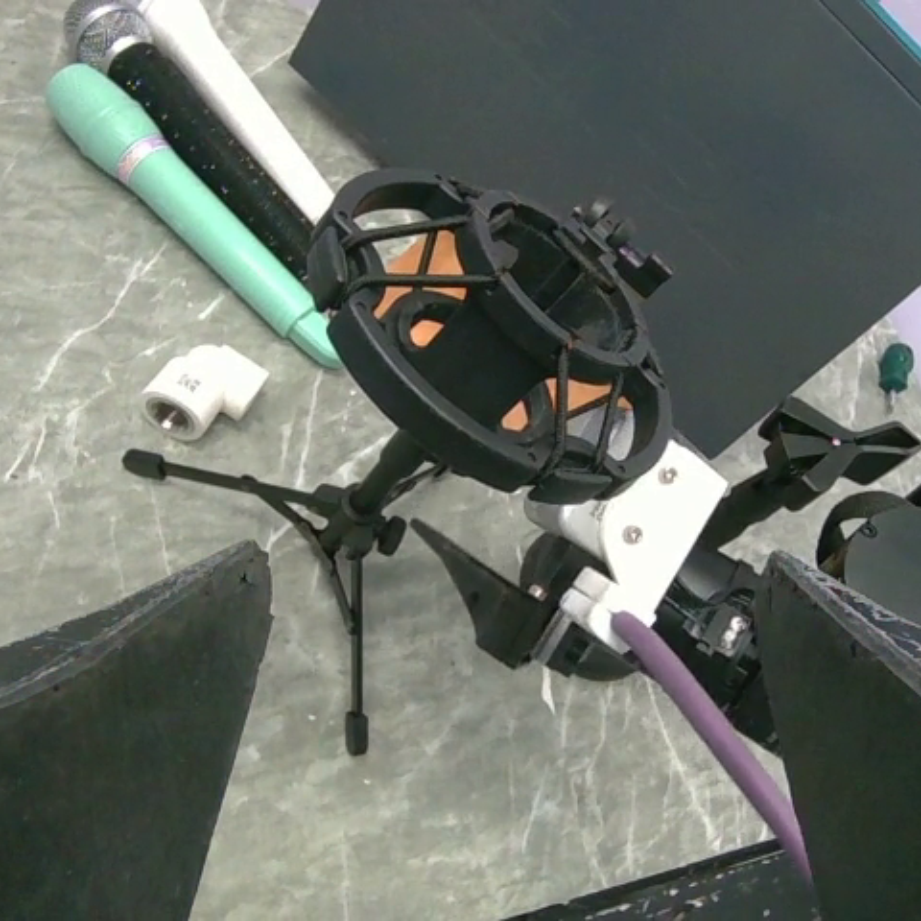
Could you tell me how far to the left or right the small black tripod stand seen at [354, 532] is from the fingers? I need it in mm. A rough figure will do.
Left 95 mm
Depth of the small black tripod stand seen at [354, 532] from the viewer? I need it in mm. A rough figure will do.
Approx. 429 mm
